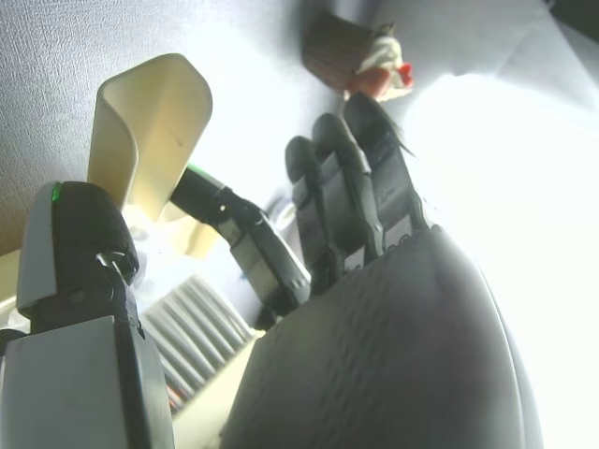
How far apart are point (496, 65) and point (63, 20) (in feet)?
0.916

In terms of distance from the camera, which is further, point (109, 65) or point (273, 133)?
point (273, 133)

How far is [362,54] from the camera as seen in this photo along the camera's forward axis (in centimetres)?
20.7

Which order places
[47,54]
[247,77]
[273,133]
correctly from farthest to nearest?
[273,133], [247,77], [47,54]

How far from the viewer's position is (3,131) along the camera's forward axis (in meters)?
0.110

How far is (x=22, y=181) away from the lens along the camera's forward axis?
0.127 meters

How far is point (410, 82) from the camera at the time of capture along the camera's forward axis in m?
0.229

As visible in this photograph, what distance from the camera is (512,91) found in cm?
25.1

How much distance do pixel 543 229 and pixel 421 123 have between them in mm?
169

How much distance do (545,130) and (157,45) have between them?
287 millimetres

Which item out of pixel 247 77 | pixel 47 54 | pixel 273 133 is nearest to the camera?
pixel 47 54

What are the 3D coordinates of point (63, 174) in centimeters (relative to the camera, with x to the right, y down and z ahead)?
(-11.8, -3.0, 14.0)

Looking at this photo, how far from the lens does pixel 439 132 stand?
12.37 inches

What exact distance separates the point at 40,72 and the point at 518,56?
29.4cm

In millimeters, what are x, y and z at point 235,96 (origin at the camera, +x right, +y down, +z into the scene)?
(-56, -94, 205)

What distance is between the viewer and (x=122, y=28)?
12.3 cm

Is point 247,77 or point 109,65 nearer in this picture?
point 109,65

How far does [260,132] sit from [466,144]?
0.660 ft

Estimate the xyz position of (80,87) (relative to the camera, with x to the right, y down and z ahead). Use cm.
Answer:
(-9.8, -6.2, 12.3)

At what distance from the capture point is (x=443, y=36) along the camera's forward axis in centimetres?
25.7

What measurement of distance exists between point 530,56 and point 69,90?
0.292 m

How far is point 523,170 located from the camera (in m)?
0.291

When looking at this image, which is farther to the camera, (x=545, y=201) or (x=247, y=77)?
(x=545, y=201)
